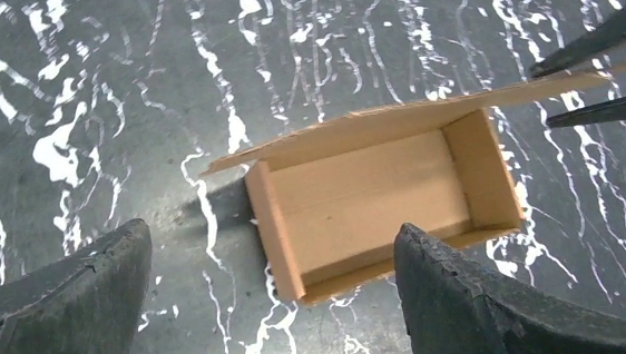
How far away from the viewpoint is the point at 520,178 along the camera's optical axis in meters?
0.43

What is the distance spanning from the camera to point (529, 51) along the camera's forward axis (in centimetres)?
46.4

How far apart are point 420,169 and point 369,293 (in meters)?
0.11

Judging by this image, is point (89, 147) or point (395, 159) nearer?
point (89, 147)

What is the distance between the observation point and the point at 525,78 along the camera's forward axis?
1.491ft

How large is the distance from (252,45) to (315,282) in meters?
0.19

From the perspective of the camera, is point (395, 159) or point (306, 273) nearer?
point (306, 273)

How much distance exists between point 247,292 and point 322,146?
0.12m

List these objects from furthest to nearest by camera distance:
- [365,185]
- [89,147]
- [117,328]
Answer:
[365,185] → [89,147] → [117,328]

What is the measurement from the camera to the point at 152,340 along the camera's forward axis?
1.022ft

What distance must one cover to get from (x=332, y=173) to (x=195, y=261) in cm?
12.2

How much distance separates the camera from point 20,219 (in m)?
0.30

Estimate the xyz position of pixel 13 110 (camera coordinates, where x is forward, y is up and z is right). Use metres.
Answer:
(0.311, 0.045, -0.203)

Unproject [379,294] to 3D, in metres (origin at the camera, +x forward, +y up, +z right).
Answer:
(0.368, -0.088, 0.049)

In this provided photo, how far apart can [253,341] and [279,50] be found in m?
0.22

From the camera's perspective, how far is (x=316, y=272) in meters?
0.35

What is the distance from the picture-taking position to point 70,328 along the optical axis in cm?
8.8

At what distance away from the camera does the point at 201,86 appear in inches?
14.02

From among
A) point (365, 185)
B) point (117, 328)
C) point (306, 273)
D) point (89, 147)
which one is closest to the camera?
point (117, 328)

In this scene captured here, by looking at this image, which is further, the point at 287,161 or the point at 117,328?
the point at 287,161

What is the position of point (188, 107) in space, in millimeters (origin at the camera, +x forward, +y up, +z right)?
(350, 51, -92)

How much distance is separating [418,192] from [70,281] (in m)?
0.33

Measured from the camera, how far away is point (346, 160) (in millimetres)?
381
